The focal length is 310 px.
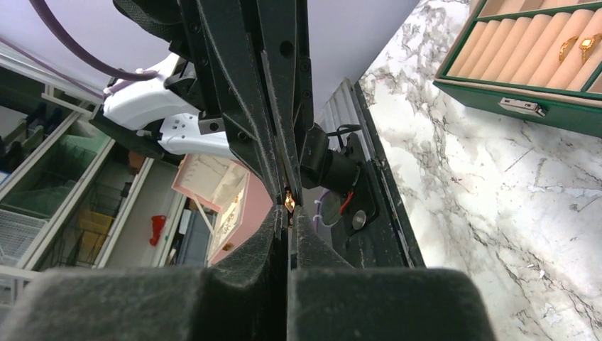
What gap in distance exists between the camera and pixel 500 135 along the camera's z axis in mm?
316

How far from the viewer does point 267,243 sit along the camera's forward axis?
95mm

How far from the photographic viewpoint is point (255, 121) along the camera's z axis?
0.497 ft

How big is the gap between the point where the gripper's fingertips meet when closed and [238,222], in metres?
0.64

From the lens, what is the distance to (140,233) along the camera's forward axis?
225.1 centimetres

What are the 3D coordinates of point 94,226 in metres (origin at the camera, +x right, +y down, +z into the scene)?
(-1.437, 0.373, 2.107)

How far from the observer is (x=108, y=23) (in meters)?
0.60

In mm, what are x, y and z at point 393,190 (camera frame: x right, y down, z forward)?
(128, 26, 432)

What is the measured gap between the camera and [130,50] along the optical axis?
0.64 metres

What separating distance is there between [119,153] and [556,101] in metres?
2.84

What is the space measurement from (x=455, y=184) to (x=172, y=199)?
8.226 feet

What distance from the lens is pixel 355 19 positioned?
2.038 ft

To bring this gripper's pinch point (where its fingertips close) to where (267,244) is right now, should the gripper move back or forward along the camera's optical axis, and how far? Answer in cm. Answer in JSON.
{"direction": "back", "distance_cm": 5.6}

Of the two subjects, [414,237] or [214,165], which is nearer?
[414,237]

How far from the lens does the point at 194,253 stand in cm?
228.7

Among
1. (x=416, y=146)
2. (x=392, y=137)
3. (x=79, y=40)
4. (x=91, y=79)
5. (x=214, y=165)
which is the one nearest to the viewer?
(x=416, y=146)

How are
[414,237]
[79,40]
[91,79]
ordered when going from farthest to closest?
[91,79]
[79,40]
[414,237]

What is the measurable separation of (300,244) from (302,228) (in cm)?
1.5

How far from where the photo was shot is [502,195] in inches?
11.47

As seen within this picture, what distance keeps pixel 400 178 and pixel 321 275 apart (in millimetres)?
417

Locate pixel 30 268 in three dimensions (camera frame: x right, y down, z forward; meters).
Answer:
(-1.479, 0.522, 1.657)

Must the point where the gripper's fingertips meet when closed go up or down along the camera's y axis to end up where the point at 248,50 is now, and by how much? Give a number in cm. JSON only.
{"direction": "up", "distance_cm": 8.1}

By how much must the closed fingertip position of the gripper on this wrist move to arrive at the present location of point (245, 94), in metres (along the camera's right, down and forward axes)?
(-0.023, -0.058, 0.005)

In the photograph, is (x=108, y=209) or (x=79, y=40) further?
(x=108, y=209)

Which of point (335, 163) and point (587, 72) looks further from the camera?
point (335, 163)

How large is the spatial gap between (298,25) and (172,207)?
2.55 metres

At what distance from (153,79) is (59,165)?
7.656 feet
